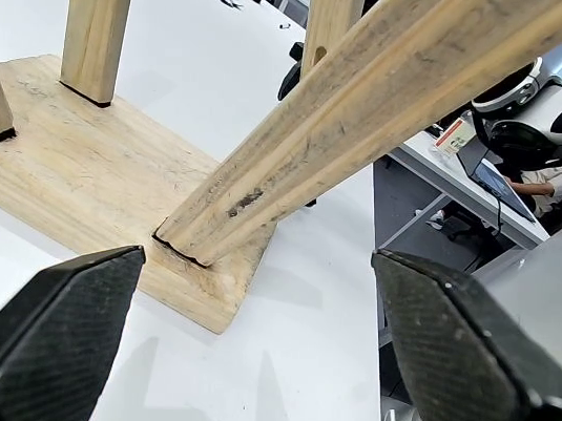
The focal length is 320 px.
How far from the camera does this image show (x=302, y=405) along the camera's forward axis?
186 millimetres

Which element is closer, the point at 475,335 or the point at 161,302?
the point at 475,335

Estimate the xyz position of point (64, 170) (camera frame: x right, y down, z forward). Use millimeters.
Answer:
(-123, -22, 179)

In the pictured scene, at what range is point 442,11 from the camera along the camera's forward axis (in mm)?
90

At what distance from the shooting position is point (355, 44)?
0.10 metres

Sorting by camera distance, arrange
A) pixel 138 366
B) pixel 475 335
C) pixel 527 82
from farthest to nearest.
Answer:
1. pixel 527 82
2. pixel 138 366
3. pixel 475 335

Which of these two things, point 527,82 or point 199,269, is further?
point 527,82

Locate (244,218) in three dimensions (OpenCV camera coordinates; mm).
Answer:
(-18, 4, 154)

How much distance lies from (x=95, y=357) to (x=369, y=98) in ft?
0.35

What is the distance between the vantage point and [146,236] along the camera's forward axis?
0.578ft

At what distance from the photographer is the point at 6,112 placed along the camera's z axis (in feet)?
0.55

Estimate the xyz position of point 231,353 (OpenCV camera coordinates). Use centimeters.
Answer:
(-3.0, 8.7, 18.5)

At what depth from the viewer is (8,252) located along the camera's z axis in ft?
0.51

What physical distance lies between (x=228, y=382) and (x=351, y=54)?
0.550 feet

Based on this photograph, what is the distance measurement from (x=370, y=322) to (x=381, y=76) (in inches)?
9.02

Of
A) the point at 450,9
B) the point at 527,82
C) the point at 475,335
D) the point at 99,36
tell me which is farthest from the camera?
the point at 527,82

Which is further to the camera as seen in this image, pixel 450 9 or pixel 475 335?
pixel 450 9

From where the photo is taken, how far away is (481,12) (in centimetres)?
8.6

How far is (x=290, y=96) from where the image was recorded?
0.406 ft

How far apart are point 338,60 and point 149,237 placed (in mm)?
132

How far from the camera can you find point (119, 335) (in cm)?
8.3

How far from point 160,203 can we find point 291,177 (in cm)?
10.6
